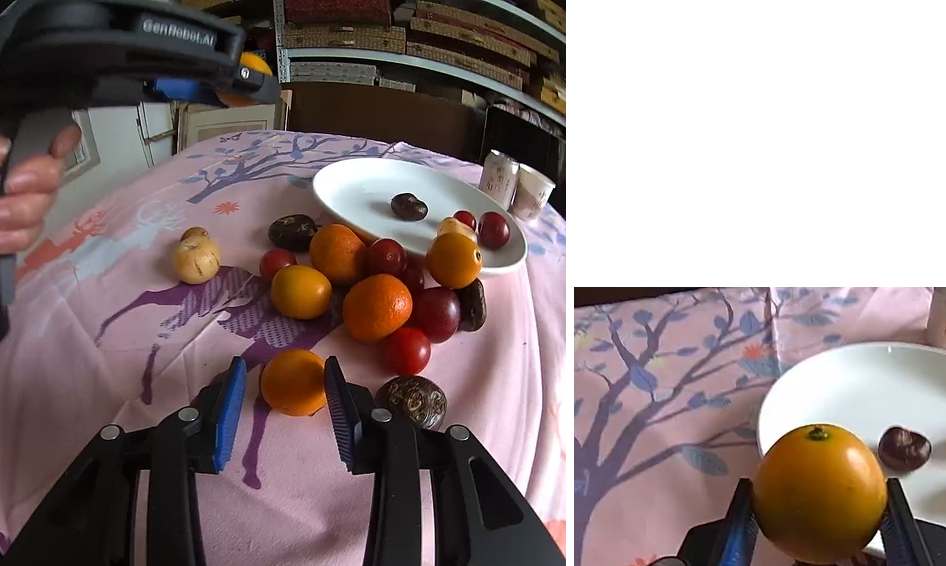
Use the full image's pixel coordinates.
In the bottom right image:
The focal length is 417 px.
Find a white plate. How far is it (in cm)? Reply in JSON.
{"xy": [878, 390], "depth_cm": 39.9}
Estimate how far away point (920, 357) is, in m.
0.420
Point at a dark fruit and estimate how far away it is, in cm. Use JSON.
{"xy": [904, 447], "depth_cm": 31.2}
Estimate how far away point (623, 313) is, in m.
0.512
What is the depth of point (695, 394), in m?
0.397
